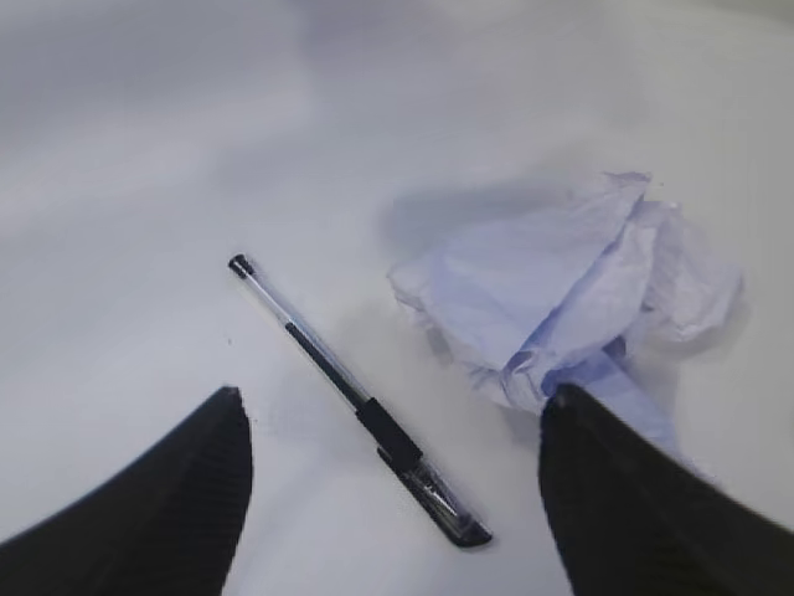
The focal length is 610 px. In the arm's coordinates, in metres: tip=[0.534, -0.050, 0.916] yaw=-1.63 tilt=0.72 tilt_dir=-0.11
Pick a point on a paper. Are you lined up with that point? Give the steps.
Paper: at (530, 297)
Spot straight below the gripper: (373, 431)
Error right in the picture ≈ 0.054 m
Error up in the picture ≈ 0.044 m
Picture right, in the arm's axes = (cos(yaw), sin(yaw)) = (cos(-1.63), sin(-1.63)) = (-0.059, -0.998)
Picture up, in the arm's axes = (-sin(yaw), cos(yaw)) = (0.998, -0.059)
Move = error right × picture right + error up × picture up = 0.054 × (-0.059, -0.998) + 0.044 × (0.998, -0.059) = (0.041, -0.056) m
Goal = tip + move = (0.534, -0.050) + (0.041, -0.056) = (0.575, -0.106) m
Distance to move = √(0.041² + (-0.056)²) = 0.069 m
Lined up (within 0.02 m)? 0.069 ≥ 0.02, so no
